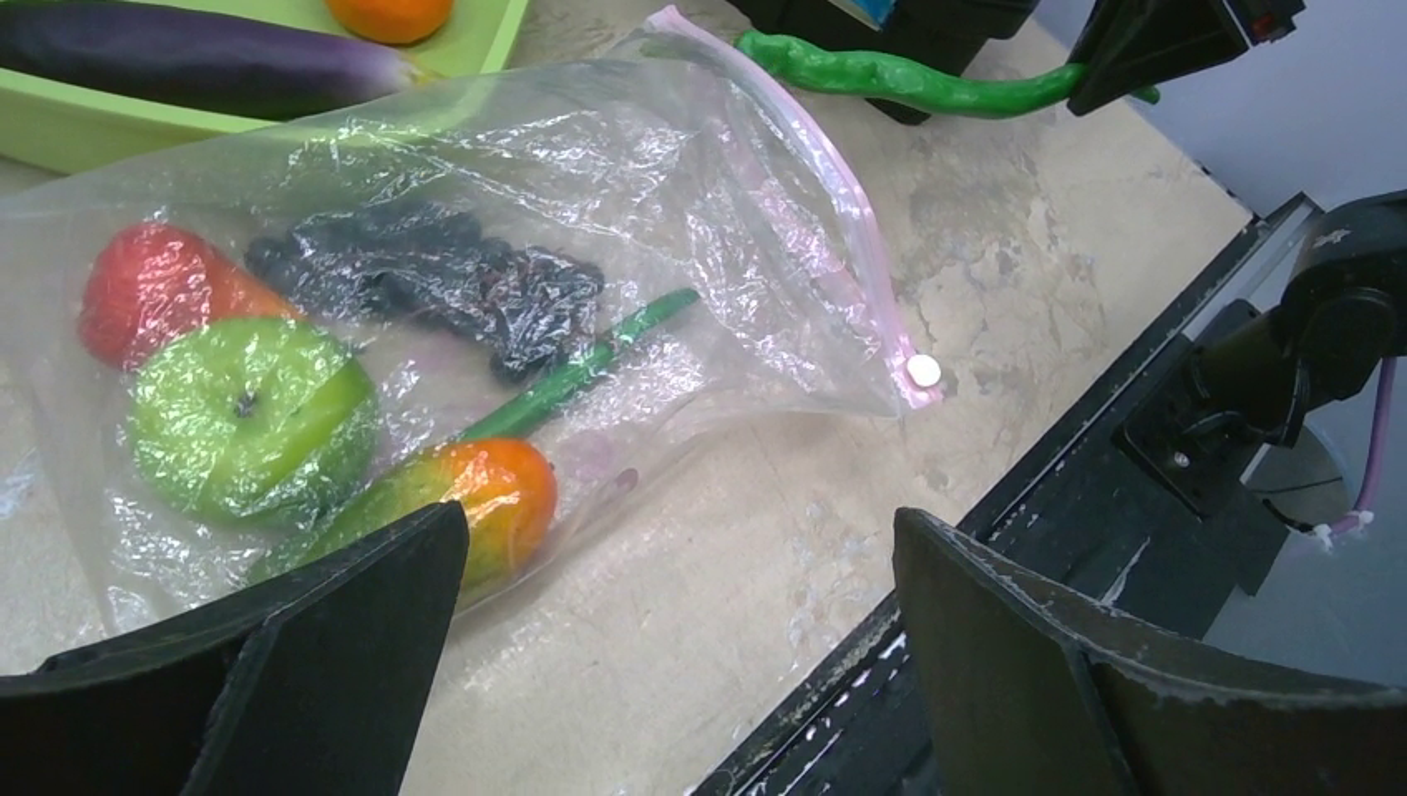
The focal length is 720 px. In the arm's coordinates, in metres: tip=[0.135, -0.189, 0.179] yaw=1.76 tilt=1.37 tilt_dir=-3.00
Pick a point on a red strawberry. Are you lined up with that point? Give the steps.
Red strawberry: pixel (168, 286)
Spot straight below the gripper: (586, 666)
Error right in the picture ≈ -0.166 m
Error up in the picture ≈ 0.108 m
Picture right, in the arm's axes = (cos(yaw), sin(yaw)) = (cos(1.76), sin(1.76)) = (-0.188, 0.982)
Picture up, in the arm's axes = (-sin(yaw), cos(yaw)) = (-0.982, -0.188)
Move = error right × picture right + error up × picture up = -0.166 × (-0.188, 0.982) + 0.108 × (-0.982, -0.188) = (-0.075, -0.183) m
New position = tip + move = (0.135, -0.189) + (-0.075, -0.183) = (0.060, -0.372) m
Length of the move = √((-0.075)² + (-0.183)²) = 0.198 m
Lined up (within 0.02 m)? 0.198 ≥ 0.02, so no
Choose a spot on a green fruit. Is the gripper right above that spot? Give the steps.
Green fruit: pixel (251, 427)
Spot straight below the gripper: (586, 666)
Error right in the picture ≈ -0.121 m
Error up in the picture ≈ 0.055 m
Picture right, in the arm's axes = (cos(yaw), sin(yaw)) = (cos(1.76), sin(1.76)) = (-0.188, 0.982)
Picture up, in the arm's axes = (-sin(yaw), cos(yaw)) = (-0.982, -0.188)
Move = error right × picture right + error up × picture up = -0.121 × (-0.188, 0.982) + 0.055 × (-0.982, -0.188) = (-0.031, -0.129) m
New position = tip + move = (0.135, -0.189) + (-0.031, -0.129) = (0.104, -0.318) m
Length of the move = √((-0.031)² + (-0.129)²) = 0.133 m
Lined up (within 0.02 m)? 0.133 ≥ 0.02, so no
